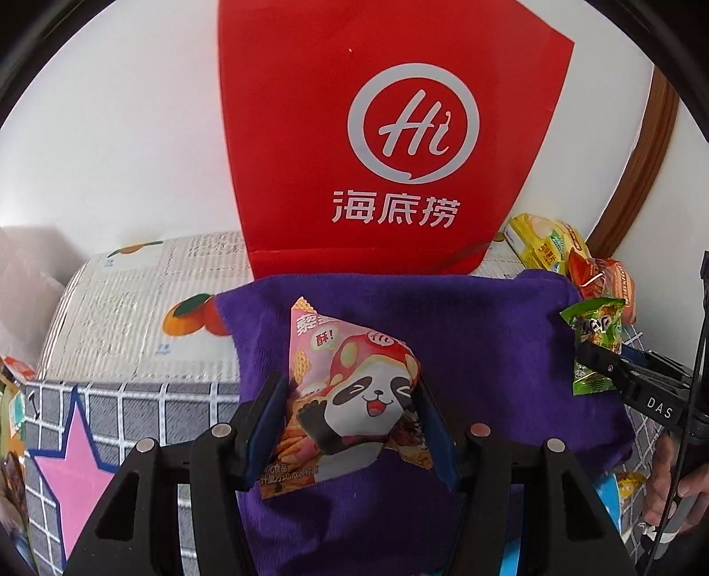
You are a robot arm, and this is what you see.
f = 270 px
Query: How far does point 395,387 lie from the point of view of this shot?
[A] 0.171 m
[B] 0.314 m
[C] 0.577 m
[D] 0.093 m
Result: D
Query: How far does point 166,453 lie from the point of view of this shot?
[A] 0.008 m
[B] 0.016 m
[C] 0.031 m
[D] 0.063 m
Result: D
Query: How far does point 408,492 lie from the point of view of this shot?
[A] 0.033 m
[B] 0.069 m
[C] 0.146 m
[D] 0.016 m
Result: C
Query: How far does point 219,125 lie from the point of view of this shot?
[A] 0.196 m
[B] 0.406 m
Result: A
Query: How far does point 535,115 lie from the point of view of this shot?
[A] 0.173 m
[B] 0.085 m
[C] 0.247 m
[D] 0.122 m
Result: D
Query: How far does point 442,277 lie from the point of view of this shot?
[A] 0.224 m
[B] 0.102 m
Result: A
